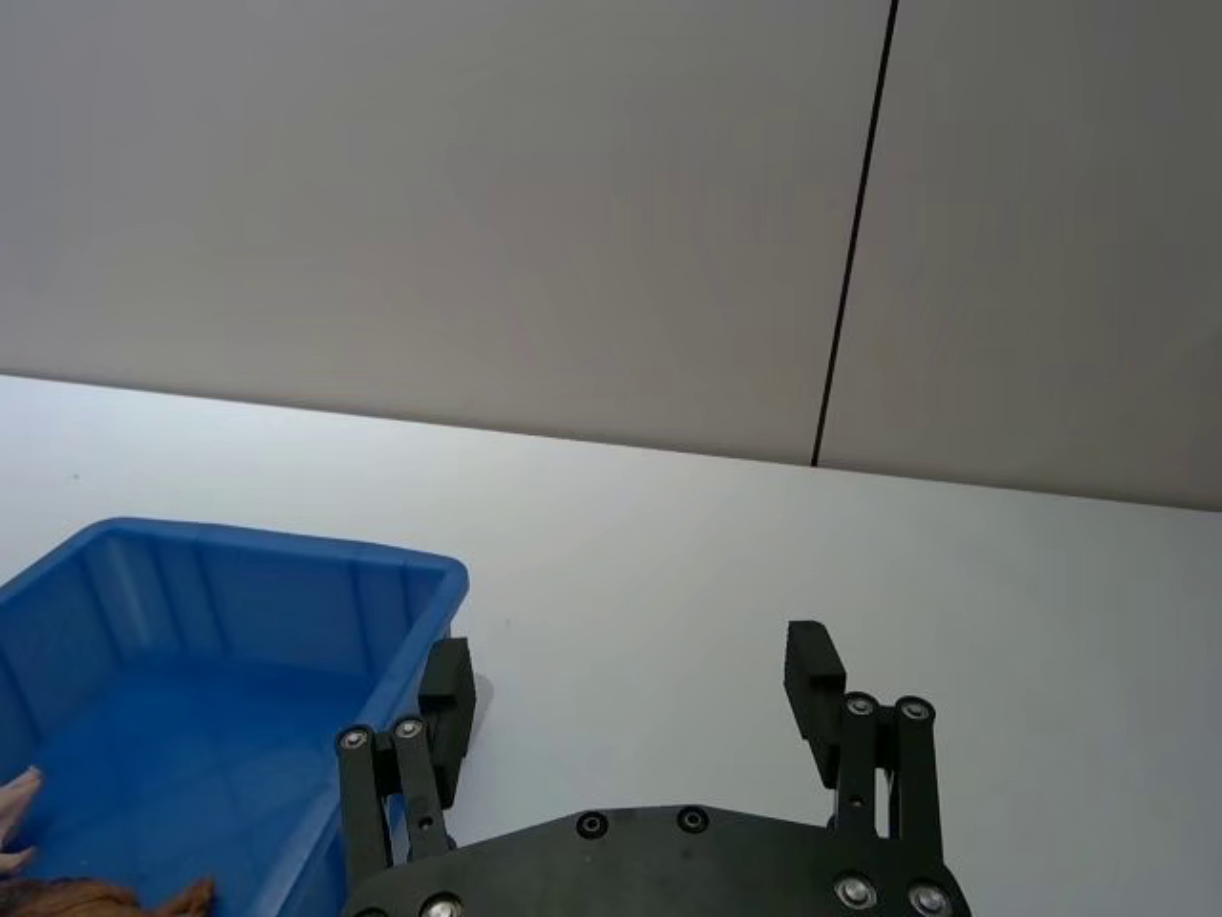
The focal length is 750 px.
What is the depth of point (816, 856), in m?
0.10
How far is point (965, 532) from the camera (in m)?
0.49
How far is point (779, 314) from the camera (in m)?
0.53
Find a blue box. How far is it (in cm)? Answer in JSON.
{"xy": [188, 663], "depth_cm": 35.6}
